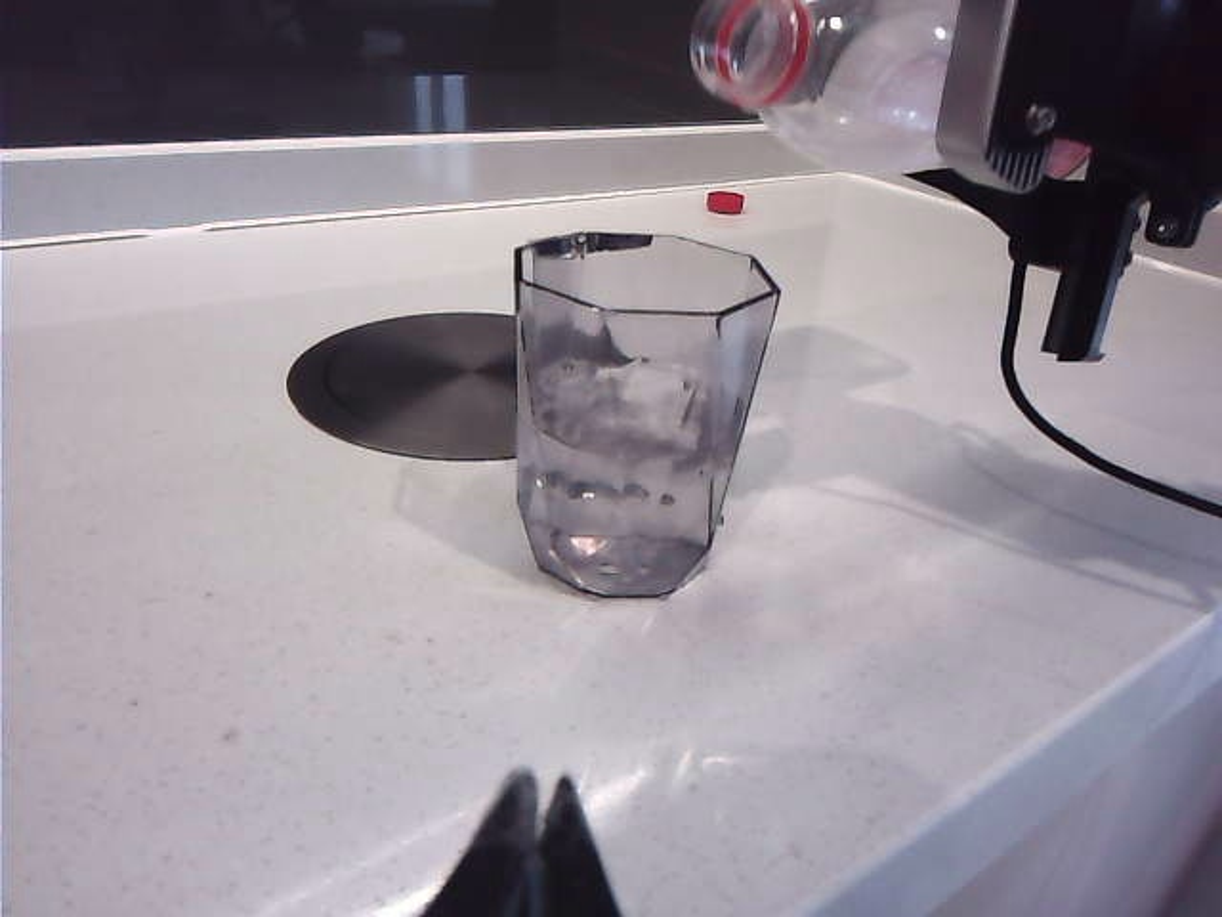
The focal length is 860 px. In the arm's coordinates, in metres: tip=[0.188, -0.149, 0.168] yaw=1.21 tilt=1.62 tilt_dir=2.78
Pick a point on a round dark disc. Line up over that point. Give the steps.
Round dark disc: at (417, 386)
Where the gripper would land: below the image
Offset right in the image ≈ -0.091 m
Offset up in the image ≈ 0.314 m
Image right, in the arm's axes = (cos(yaw), sin(yaw)) = (cos(1.21), sin(1.21)) = (0.353, 0.936)
Image up, in the arm's axes = (-sin(yaw), cos(yaw)) = (-0.936, 0.353)
Move = offset right * image right + offset up * image up = -0.091 * (0.353, 0.936) + 0.314 * (-0.936, 0.353) = (-0.326, 0.026) m
New position = tip + move = (0.188, -0.149) + (-0.326, 0.026) = (-0.138, -0.123) m
Distance to move = sqrt((-0.326)^2 + 0.026^2) = 0.327 m
Lined up before moving (within 0.02 m)? 0.327 >= 0.02, so no
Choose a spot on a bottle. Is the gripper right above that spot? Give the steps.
Bottle: at (842, 75)
Where the gripper would land: below the image
Offset right in the image ≈ 0.068 m
Offset up in the image ≈ 0.210 m
Image right, in the arm's axes = (cos(yaw), sin(yaw)) = (cos(1.21), sin(1.21)) = (0.353, 0.936)
Image up, in the arm's axes = (-sin(yaw), cos(yaw)) = (-0.936, 0.353)
Move = offset right * image right + offset up * image up = 0.068 * (0.353, 0.936) + 0.210 * (-0.936, 0.353) = (-0.173, 0.138) m
New position = tip + move = (0.188, -0.149) + (-0.173, 0.138) = (0.015, -0.011) m
Distance to move = sqrt((-0.173)^2 + 0.138^2) = 0.221 m
Lined up (within 0.02 m)? 0.221 >= 0.02, so no
